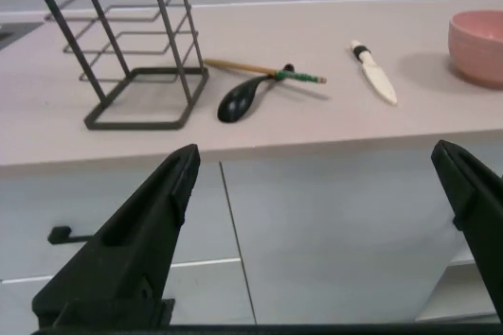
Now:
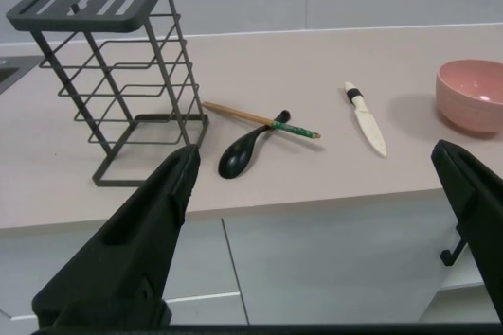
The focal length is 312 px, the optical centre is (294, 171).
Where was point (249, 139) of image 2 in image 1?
[250, 87]
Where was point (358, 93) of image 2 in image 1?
[365, 49]
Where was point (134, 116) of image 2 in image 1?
[131, 69]
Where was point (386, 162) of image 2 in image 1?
[397, 109]
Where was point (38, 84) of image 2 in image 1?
[36, 45]
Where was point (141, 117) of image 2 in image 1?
[139, 70]
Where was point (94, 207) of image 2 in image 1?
[87, 148]
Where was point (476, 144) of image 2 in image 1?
[493, 95]
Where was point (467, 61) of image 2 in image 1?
[482, 13]
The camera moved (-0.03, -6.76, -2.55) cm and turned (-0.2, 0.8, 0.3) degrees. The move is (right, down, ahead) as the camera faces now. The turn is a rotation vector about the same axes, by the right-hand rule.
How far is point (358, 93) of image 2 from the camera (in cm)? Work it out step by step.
In image 1: (365, 49)
Lens distortion: small
With the camera's turn undone = (365, 49) rotated by (0.2, -0.8, -0.3) degrees = (360, 48)
Disparity in y = 48 - 93 = -45 px
Pixels from centre = 48 - 171 = -123 px
Depth = (focal length * move down - pixels from centre * move ahead) / disparity = (312 * (-6.76) - (-123) * (-2.55)) / (-45) = (-2109.12 - 313.65) / (-45) = -2422.77 / (-45) = 53.8 cm
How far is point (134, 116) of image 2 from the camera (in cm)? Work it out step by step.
In image 1: (131, 69)
Lens distortion: small
With the camera's turn undone = (131, 69) rotated by (0.2, -0.8, -0.3) degrees = (125, 68)
Disparity in y = 68 - 116 = -48 px
Pixels from centre = 68 - 171 = -103 px
Depth = (focal length * move down - pixels from centre * move ahead) / disparity = (312 * (-6.76) - (-103) * (-2.55)) / (-48) = (-2109.12 - 262.65) / (-48) = -2371.77 / (-48) = 49.4 cm
